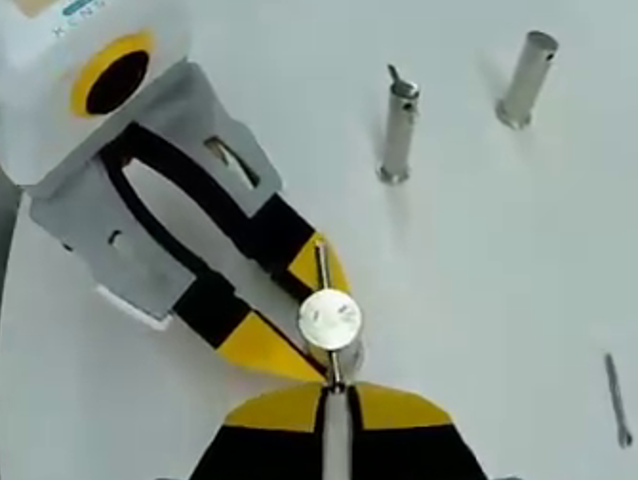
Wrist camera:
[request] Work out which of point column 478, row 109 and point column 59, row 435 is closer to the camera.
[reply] point column 59, row 435
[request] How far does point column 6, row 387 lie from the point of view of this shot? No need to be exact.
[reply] 17 cm
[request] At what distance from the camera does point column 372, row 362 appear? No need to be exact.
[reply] 17 cm
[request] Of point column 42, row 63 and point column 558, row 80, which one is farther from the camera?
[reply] point column 558, row 80
